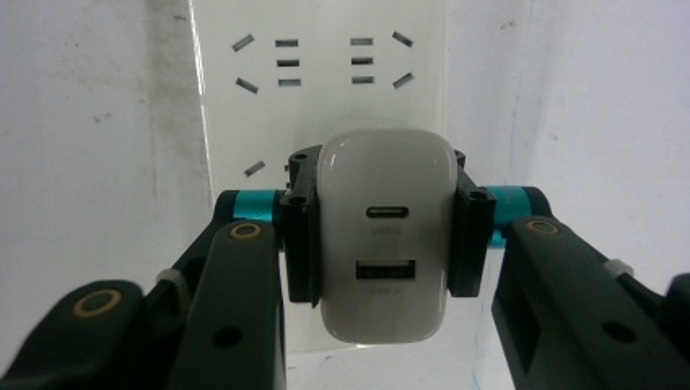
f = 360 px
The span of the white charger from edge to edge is 3 centimeters.
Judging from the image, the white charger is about 6 centimeters long.
